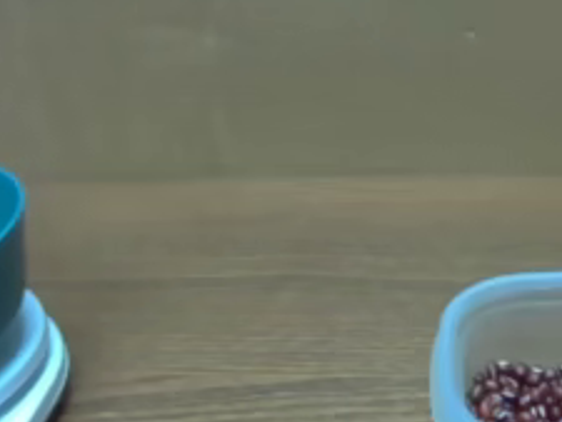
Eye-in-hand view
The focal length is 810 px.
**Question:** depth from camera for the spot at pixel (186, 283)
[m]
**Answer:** 0.514

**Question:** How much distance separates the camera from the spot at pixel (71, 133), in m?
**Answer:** 0.668

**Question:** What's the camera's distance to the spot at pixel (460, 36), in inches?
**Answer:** 22.4

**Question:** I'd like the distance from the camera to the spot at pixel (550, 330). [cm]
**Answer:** 33.7

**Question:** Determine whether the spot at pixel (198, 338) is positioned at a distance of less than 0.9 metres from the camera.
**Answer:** yes

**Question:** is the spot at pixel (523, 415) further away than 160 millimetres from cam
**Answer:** yes

